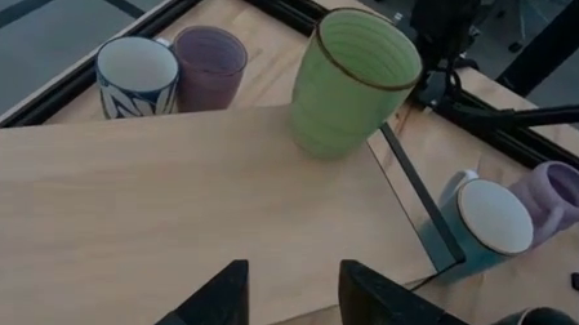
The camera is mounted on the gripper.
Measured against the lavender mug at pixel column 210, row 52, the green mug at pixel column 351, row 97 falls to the right in the image.
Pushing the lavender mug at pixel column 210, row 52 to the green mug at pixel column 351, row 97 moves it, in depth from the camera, closer
